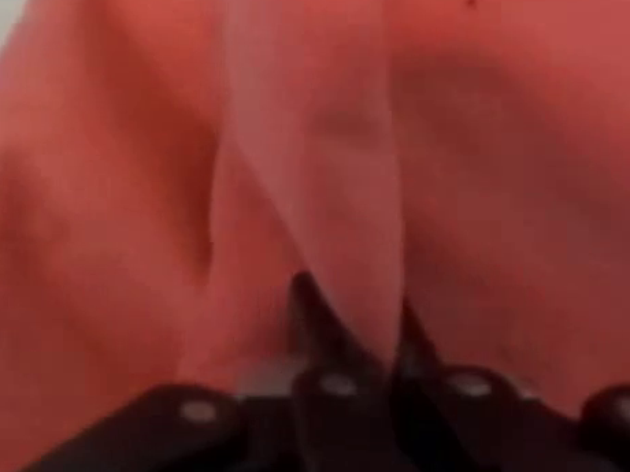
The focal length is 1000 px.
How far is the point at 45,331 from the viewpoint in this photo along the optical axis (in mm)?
182

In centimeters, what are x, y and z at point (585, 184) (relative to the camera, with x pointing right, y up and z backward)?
(4.3, 0.9, -17.3)

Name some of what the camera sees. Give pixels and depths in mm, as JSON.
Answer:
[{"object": "sweater", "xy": [548, 181], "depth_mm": 172}]

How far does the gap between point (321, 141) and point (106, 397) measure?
0.238 ft

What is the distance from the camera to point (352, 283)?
153 mm

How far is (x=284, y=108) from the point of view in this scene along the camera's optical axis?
145 millimetres

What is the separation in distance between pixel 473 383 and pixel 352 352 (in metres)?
0.018

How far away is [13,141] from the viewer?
0.174m

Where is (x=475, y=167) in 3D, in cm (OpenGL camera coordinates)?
(2.5, 1.1, -16.8)

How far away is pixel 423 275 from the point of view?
173mm

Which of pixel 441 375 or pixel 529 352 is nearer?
pixel 441 375

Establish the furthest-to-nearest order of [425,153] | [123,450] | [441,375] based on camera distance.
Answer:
1. [425,153]
2. [441,375]
3. [123,450]

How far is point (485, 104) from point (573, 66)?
0.047ft

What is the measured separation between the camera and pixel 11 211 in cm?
17.5

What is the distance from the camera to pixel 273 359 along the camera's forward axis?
6.32 inches

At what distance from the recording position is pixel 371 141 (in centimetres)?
14.9

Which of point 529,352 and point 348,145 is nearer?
point 348,145
